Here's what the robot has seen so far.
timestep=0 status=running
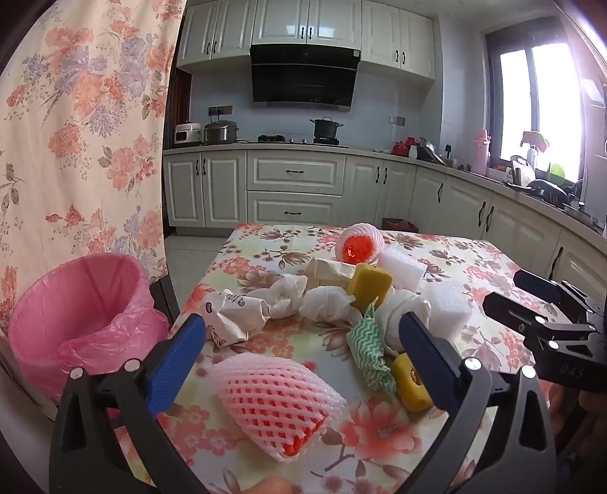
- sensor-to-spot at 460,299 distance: 24.7 cm
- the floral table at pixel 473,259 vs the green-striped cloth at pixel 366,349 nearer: the green-striped cloth
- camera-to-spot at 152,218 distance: 60.7 cm
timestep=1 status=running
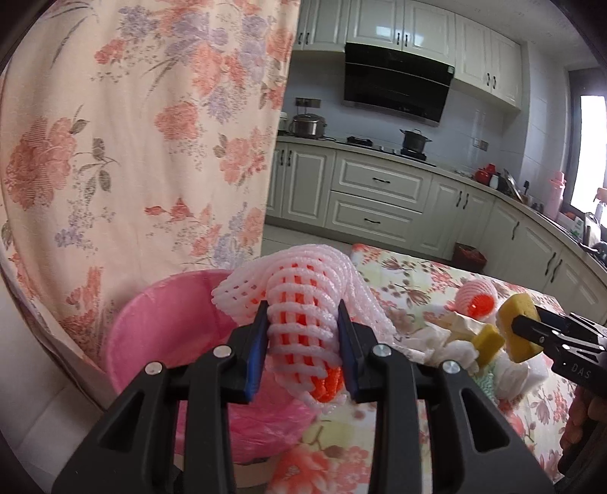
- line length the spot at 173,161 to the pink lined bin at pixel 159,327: 25.7 cm
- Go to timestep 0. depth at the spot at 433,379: 7.1 cm
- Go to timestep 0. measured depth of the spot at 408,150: 167.8 cm
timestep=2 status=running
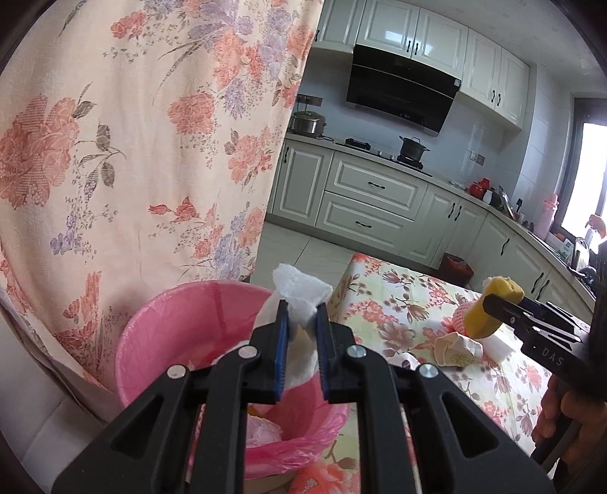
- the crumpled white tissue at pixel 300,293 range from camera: 12.0 cm
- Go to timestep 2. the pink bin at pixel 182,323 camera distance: 27.9 cm
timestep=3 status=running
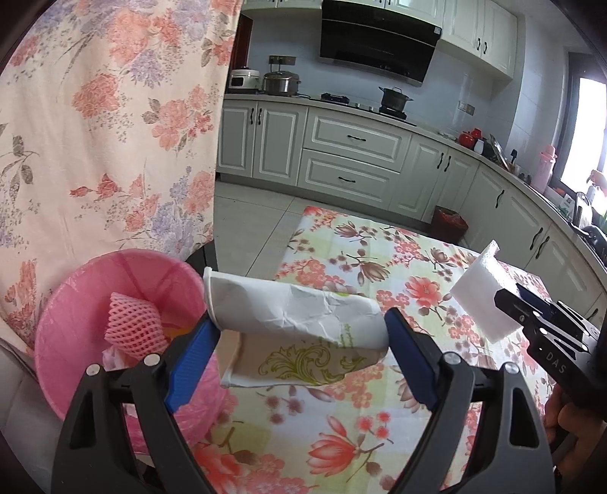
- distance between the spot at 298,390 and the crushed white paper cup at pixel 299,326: 17.1 cm
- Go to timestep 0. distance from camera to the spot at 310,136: 202.8 cm
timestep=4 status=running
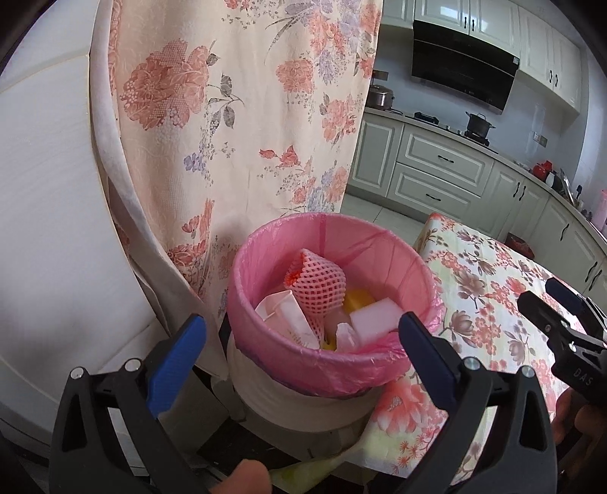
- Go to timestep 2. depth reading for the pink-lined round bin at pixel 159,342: 24.6 cm
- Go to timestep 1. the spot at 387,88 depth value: 155.0 cm
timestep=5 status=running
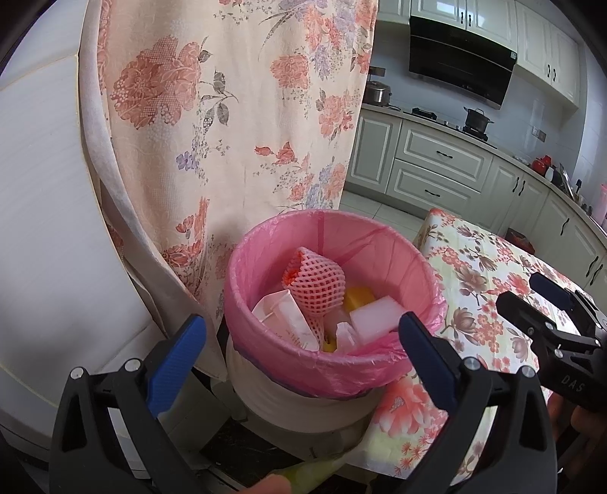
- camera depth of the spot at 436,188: 154.6 cm
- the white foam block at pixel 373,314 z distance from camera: 28.8 cm
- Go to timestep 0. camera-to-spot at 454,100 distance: 141.5 cm
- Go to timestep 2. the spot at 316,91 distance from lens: 188.5 cm
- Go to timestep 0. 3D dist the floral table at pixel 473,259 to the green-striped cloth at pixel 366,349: 48.1 cm
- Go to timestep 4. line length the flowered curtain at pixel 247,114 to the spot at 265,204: 17.5 cm
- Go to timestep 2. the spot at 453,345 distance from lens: 30.7 cm
